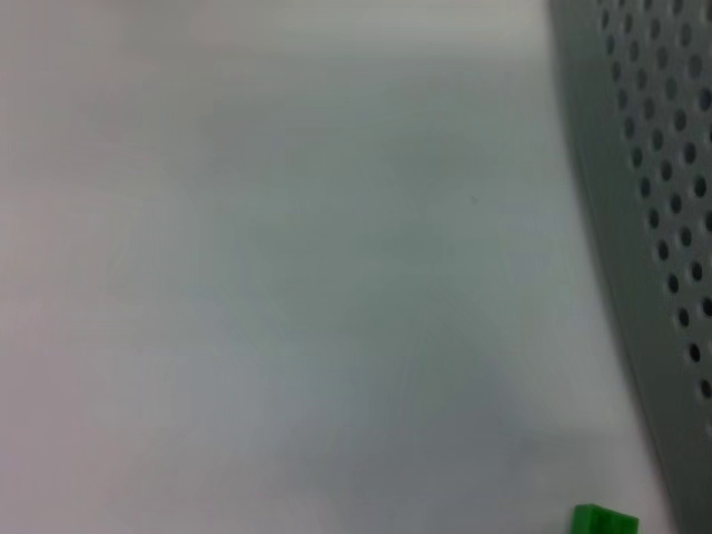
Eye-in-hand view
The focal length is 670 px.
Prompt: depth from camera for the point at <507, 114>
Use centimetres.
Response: Looks like 25.4 cm.

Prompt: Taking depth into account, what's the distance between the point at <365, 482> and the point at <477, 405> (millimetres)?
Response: approx 43 mm

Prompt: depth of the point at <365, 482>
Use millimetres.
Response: 197 mm from the camera.

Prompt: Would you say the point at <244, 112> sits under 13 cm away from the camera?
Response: Nope

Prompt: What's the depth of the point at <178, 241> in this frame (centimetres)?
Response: It's about 21.0 cm away.

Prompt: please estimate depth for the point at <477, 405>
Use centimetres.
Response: 21.3 cm, roughly.

